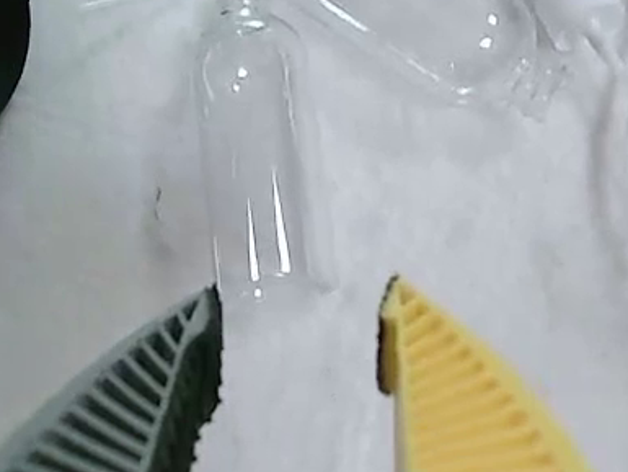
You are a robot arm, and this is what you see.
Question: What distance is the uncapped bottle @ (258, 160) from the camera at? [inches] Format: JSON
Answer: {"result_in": 10.3}

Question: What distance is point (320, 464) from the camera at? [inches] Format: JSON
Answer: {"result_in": 9.3}

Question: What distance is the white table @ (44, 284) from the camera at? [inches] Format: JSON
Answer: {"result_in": 10.6}

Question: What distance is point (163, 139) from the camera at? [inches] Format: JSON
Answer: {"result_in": 10.7}

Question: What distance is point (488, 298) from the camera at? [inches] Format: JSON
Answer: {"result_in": 9.3}

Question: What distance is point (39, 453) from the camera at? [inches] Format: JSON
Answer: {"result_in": 3.6}

